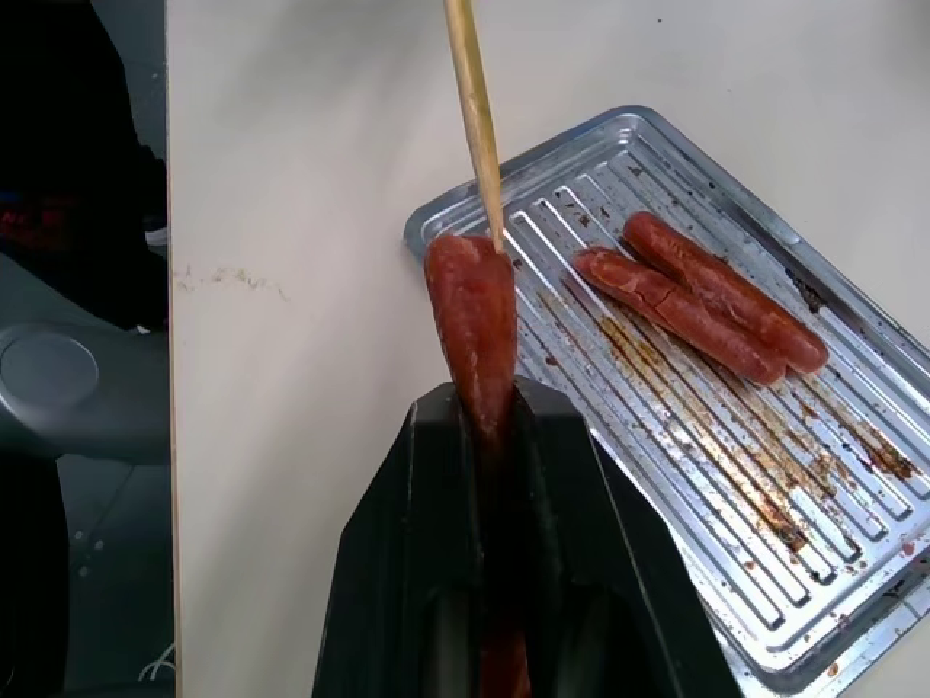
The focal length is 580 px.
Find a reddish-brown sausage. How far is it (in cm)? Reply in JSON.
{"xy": [470, 279], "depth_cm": 9.4}
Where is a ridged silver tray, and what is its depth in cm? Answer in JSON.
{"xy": [789, 487], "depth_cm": 20.9}
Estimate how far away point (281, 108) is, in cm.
28.8
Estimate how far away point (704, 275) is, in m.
0.23
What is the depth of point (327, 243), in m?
0.26
